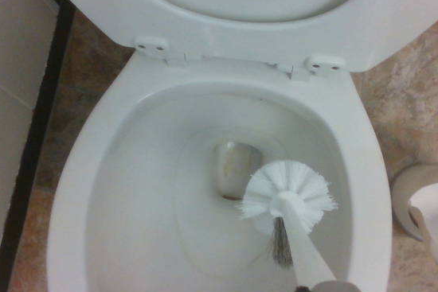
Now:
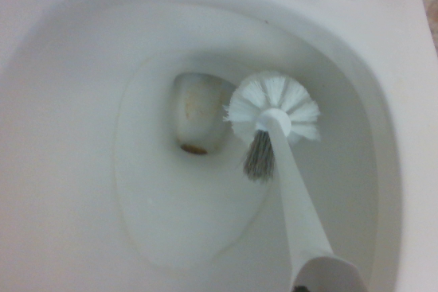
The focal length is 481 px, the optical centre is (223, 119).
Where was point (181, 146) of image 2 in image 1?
[222, 196]
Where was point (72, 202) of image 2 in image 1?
[151, 231]
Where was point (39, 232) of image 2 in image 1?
[131, 248]
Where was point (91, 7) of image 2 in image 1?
[158, 102]
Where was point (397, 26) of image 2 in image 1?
[336, 94]
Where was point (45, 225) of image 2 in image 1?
[135, 244]
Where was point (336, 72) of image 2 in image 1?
[308, 125]
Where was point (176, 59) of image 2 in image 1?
[212, 132]
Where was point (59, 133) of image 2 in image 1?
[140, 184]
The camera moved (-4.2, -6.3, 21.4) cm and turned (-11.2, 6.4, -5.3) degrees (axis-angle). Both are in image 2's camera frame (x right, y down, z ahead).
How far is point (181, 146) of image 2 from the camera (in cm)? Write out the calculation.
In image 1: (222, 196)
Lens distortion: small
With the camera's turn undone = (222, 196) rotated by (11.2, -6.4, 5.3) degrees = (166, 99)
Parallax in y = 99 - 146 = -47 px
Pixels from centre = 99 - 119 = -20 px
Depth = (focal length * move down - pixels from centre * move ahead) / parallax = (481 * (-6.3) - (-20) * 21.4) / (-47) = (-3030.3 - (-428)) / (-47) = -2602.3 / (-47) = 55.4 cm
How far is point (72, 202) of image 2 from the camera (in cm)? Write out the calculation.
In image 1: (151, 231)
Lens distortion: small
With the camera's turn undone = (151, 231) rotated by (11.2, -6.4, 5.3) degrees = (92, 127)
Parallax in y = 127 - 202 = -75 px
Pixels from centre = 127 - 119 = 8 px
Depth = (focal length * move down - pixels from centre * move ahead) / parallax = (481 * (-6.3) - 8 * 21.4) / (-75) = (-3030.3 - 171.2) / (-75) = -3201.5 / (-75) = 42.7 cm
